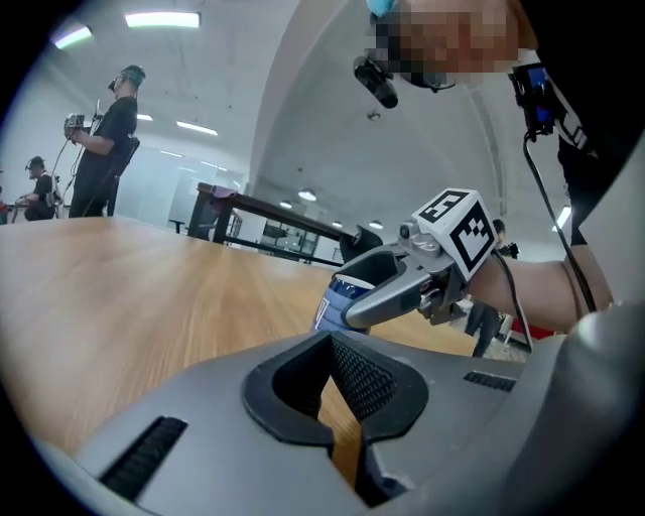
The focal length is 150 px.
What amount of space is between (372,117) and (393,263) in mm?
2739

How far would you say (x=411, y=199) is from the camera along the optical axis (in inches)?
164.14

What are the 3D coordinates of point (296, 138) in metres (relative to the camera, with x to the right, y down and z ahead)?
(-0.737, -2.937, 3.214)

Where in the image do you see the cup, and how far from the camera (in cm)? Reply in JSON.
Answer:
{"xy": [338, 301], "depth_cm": 16.4}

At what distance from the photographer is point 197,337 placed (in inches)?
4.88

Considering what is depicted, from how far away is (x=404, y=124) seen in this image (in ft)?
6.822

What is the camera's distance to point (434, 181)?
3.151 metres

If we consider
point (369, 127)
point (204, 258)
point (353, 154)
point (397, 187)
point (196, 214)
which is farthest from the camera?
point (397, 187)

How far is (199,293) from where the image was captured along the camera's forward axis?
20.4 centimetres

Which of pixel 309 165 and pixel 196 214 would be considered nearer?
pixel 196 214

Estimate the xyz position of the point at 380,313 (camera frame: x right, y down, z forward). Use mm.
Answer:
(51, 55, 133)

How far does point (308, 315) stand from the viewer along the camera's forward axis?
269 millimetres

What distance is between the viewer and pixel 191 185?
3.616 m

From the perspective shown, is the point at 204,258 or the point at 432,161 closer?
the point at 204,258

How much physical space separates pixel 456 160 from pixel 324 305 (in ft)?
13.126

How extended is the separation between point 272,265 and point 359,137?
11.544 ft

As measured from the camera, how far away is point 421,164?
9.358 feet

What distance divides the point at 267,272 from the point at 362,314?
1.276 feet
